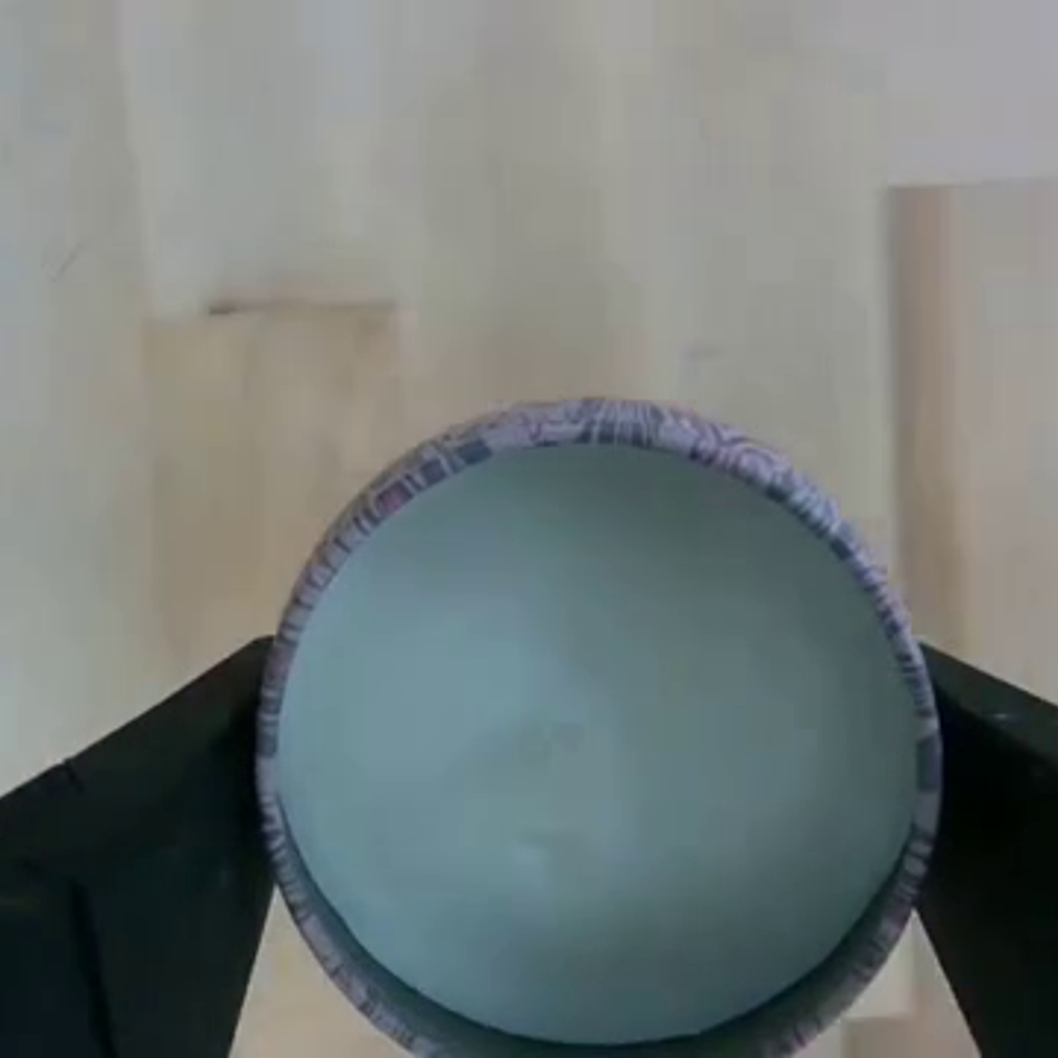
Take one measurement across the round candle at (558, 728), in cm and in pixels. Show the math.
True size ≈ 5.8 cm
Edge pixels: (260, 728), (938, 728)
Size in the image = 938 − 260 = 678 px
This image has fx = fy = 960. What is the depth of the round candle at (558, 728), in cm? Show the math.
Distance from the camera = focal length × true size / size in the image = 960 × 5.8 / 678 = 8.2 cm
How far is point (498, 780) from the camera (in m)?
0.09
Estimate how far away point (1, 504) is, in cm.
17.3
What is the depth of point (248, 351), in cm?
17.0
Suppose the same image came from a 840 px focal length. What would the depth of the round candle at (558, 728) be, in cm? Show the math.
Distance from the camera = focal length × true size / size in the image = 840 × 5.8 / 678 = 7.2 cm
